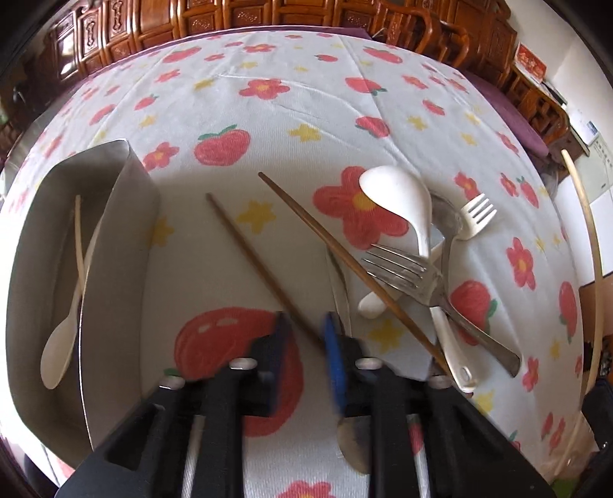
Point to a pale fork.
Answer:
(475, 215)

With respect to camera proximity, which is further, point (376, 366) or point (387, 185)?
point (387, 185)

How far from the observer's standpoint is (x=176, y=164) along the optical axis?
0.163 meters

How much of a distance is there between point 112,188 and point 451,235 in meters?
0.275

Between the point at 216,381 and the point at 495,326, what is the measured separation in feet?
0.637

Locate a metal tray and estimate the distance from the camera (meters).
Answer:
(130, 192), 0.106 meters

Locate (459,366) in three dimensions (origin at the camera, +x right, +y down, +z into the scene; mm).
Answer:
(93, 64, 109)

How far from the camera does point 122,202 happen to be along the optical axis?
9.8 cm

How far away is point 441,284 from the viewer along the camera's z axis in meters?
0.130

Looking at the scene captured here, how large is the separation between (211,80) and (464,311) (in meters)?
0.363

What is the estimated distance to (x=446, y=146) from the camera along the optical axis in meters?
0.202

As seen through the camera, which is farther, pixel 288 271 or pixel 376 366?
pixel 288 271

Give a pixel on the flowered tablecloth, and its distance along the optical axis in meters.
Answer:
(268, 115), 0.190 meters

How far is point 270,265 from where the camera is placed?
0.140m

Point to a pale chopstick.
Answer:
[79,230]

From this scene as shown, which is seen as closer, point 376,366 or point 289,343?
point 376,366

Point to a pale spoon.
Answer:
(61, 345)

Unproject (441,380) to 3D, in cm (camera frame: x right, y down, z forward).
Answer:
(5.0, 4.4, 6.8)

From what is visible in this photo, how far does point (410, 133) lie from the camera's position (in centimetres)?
20.1

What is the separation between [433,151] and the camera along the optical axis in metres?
0.195

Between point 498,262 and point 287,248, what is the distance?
18.2 cm

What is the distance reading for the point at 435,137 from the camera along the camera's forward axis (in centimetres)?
20.5

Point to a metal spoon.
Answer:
[353,441]
